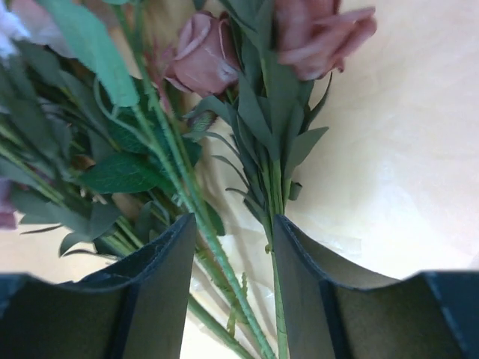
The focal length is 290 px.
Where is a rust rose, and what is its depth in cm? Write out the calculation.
Position in the image: (318, 37)
Opposite edges: (278, 40), (365, 40)
Span in the image = 365 - 278 = 87 px
Real span ~ 3.9 cm
Distance from the camera = focal length * real span / span in the image = 290 * 3.9 / 87 = 13.0 cm
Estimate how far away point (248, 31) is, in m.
0.128
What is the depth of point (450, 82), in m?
0.140
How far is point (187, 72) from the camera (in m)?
0.141
